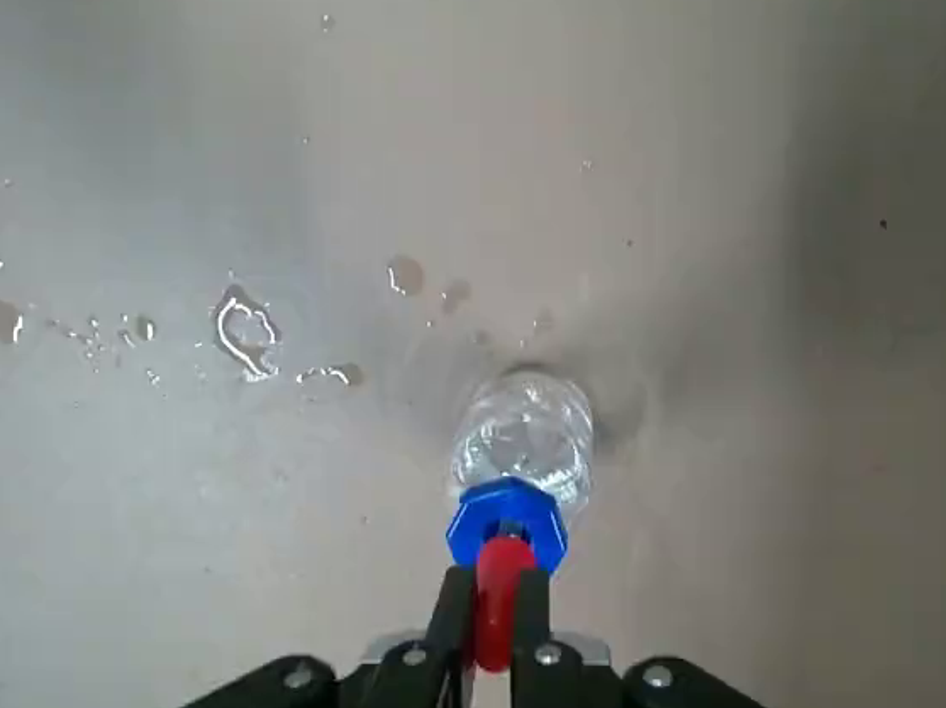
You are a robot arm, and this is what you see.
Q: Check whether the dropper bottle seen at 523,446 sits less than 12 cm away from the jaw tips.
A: yes
